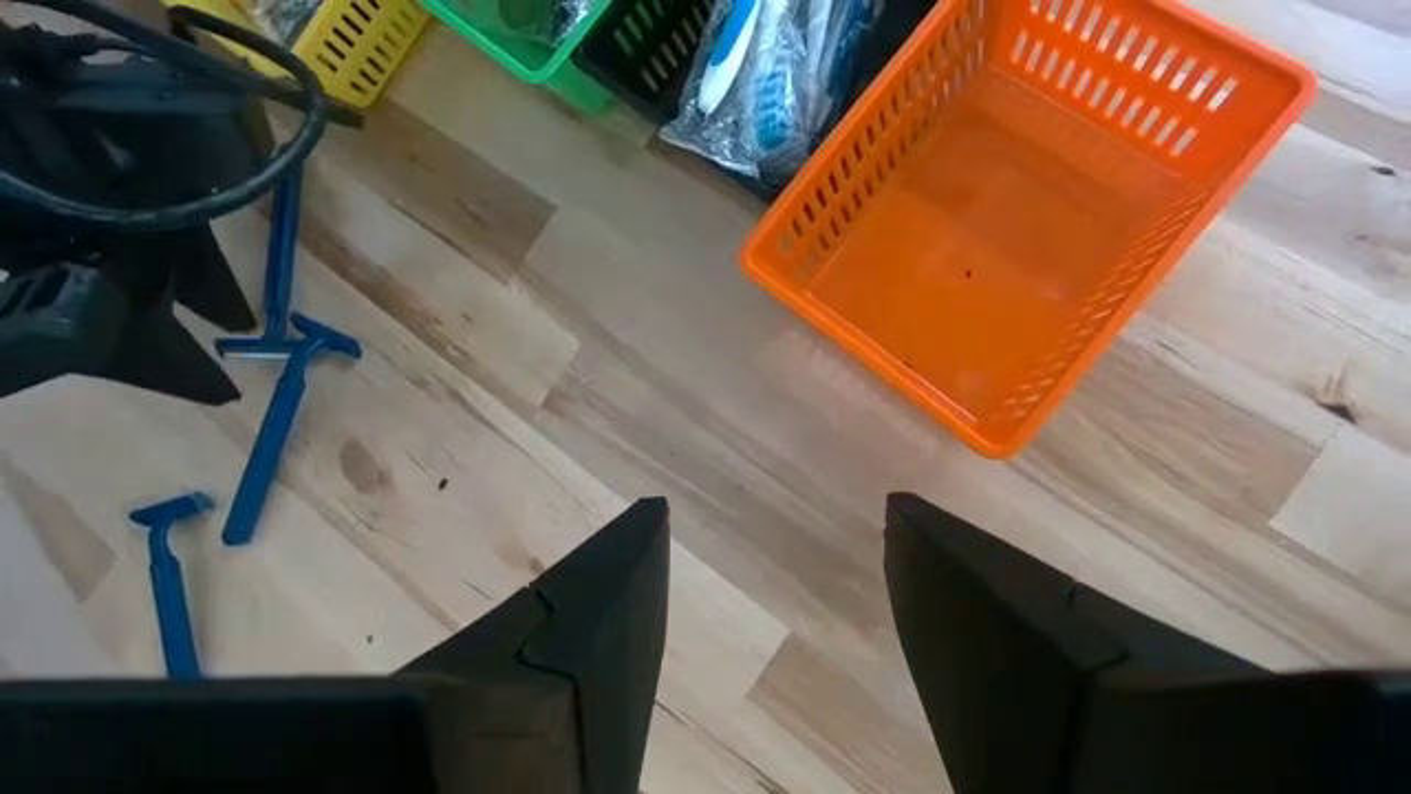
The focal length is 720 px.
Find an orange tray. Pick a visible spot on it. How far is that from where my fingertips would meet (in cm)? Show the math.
Where the fingertips would meet: at (790, 520), depth ≈ 10.9 cm
Orange tray: at (1010, 188), depth ≈ 28.3 cm
Forward = object depth - fingertip depth = 28.3 - 10.9 = 17.4 cm
Right of the fingertips ≈ 10.5 cm
Down from the fingertips ≈ -10.2 cm
Total distance = √(forward² + right² + down²) = √(17.4² + 10.5² + (-10.2)²) = 22.7 cm
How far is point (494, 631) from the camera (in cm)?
6.5
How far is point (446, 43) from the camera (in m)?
0.359
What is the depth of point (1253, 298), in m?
0.261
